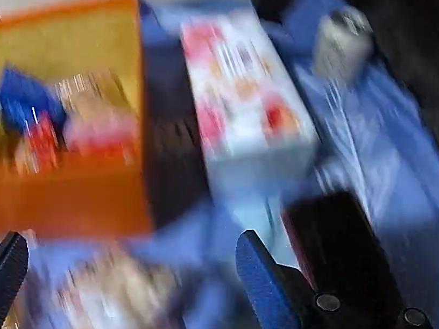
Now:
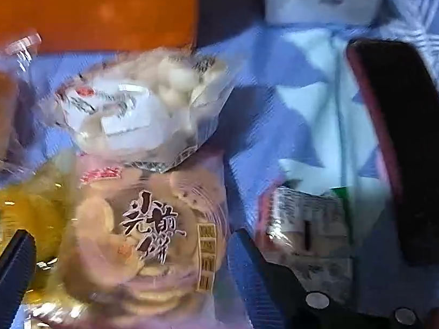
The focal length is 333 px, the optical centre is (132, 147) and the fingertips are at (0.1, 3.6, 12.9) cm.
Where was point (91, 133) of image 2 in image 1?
[84, 325]
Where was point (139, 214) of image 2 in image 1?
out of view
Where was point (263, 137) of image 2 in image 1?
[209, 301]
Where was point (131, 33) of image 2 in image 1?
[104, 229]
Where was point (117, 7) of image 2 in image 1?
[91, 215]
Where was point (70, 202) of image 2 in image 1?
out of view
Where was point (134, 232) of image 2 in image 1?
out of view
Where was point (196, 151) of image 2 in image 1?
out of view
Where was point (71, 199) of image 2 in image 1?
out of view
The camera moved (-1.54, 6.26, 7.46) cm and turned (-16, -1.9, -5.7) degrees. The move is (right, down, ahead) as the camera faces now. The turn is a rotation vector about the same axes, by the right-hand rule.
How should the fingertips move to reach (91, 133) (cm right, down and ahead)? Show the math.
In image 1: (84, 325)
Lens distortion: too large to triangulate
Depth ≈ 14.8 cm
Right of the camera = (x − centre x) × depth / focal length = (91 − 132) × 14.8 / 333 = -1.8 cm
Down from the camera = (y − centre y) × depth / focal length = (133 − 147) × 14.8 / 333 = -0.6 cm
From the fingertips = (right, down, depth) − fingertips = (-1.8, -0.6, 14.8) − (0.1, 3.6, 12.9) = (-1.9, -4.2, 1.9) cm
Between the fingers? no
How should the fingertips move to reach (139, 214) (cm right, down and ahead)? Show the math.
In image 1: out of view, so can't triangulate
Depth ≈ 13.5 cm
Right of the camera = (x − centre x) × depth / focal length = (139 − 132) × 13.5 / 333 = 0.3 cm
Down from the camera = (y − centre y) × depth / focal length = (214 − 147) × 13.5 / 333 = 2.7 cm
From the fingertips = (right, down, depth) − fingertips = (0.3, 2.7, 13.5) − (0.1, 3.6, 12.9) = (0.2, -0.9, 0.6) cm
Between the fingers? maybe
